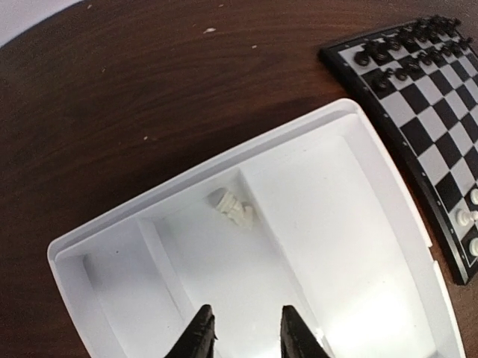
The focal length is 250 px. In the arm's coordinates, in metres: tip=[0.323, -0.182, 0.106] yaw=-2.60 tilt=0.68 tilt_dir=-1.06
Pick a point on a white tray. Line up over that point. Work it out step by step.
White tray: pixel (336, 245)
Going straight down, the gripper lands at: (245, 286)
Error right in the image: about 0.072 m
Error up in the image: about 0.031 m
Image right, in the arm's axes = (cos(yaw), sin(yaw)) = (cos(-2.60), sin(-2.60)) = (-0.857, -0.516)
Image up, in the arm's axes = (-sin(yaw), cos(yaw)) = (0.516, -0.857)
Move = error right * image right + error up * image up = 0.072 * (-0.857, -0.516) + 0.031 * (0.516, -0.857) = (-0.046, -0.064) m
Target = tip + move = (0.323, -0.182) + (-0.046, -0.064) = (0.277, -0.246) m
Length of the move = sqrt((-0.046)^2 + (-0.064)^2) = 0.079 m
Lined up already (within 0.02 m)? 0.079 >= 0.02, so no
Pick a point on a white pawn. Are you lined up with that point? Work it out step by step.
White pawn: pixel (461, 216)
Going straight down, the gripper lands at: (245, 286)
Error right in the image: about 0.206 m
Error up in the image: about 0.047 m
Image right, in the arm's axes = (cos(yaw), sin(yaw)) = (cos(-2.60), sin(-2.60)) = (-0.857, -0.516)
Image up, in the arm's axes = (-sin(yaw), cos(yaw)) = (0.516, -0.857)
Move = error right * image right + error up * image up = 0.206 * (-0.857, -0.516) + 0.047 * (0.516, -0.857) = (-0.152, -0.147) m
Target = tip + move = (0.323, -0.182) + (-0.152, -0.147) = (0.171, -0.329) m
Length of the move = sqrt((-0.152)^2 + (-0.147)^2) = 0.211 m
Lined up (within 0.02 m)? 0.211 >= 0.02, so no
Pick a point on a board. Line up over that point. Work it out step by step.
Board: pixel (411, 72)
Going straight down, the gripper lands at: (245, 286)
Error right in the image: about 0.180 m
Error up in the image: about 0.206 m
Image right, in the arm's axes = (cos(yaw), sin(yaw)) = (cos(-2.60), sin(-2.60)) = (-0.857, -0.516)
Image up, in the arm's axes = (-sin(yaw), cos(yaw)) = (0.516, -0.857)
Move = error right * image right + error up * image up = 0.180 * (-0.857, -0.516) + 0.206 * (0.516, -0.857) = (-0.048, -0.269) m
Target = tip + move = (0.323, -0.182) + (-0.048, -0.269) = (0.275, -0.451) m
Length of the move = sqrt((-0.048)^2 + (-0.269)^2) = 0.273 m
Lined up already (within 0.02 m)? 0.273 >= 0.02, so no
